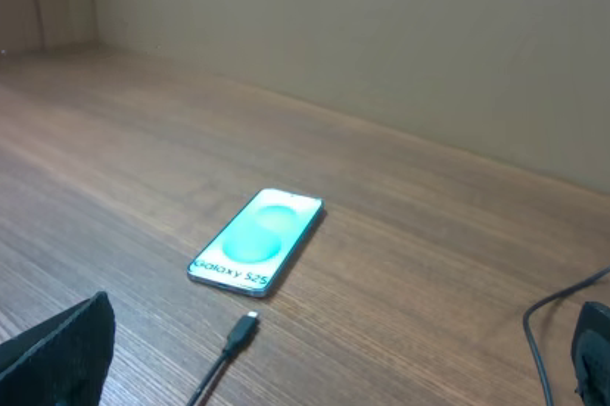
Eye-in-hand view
- the phone at (239, 265) horizontal side vs hand: left
- the phone at (239, 265) ahead of fingertips along the approach axis (metres): 0.23
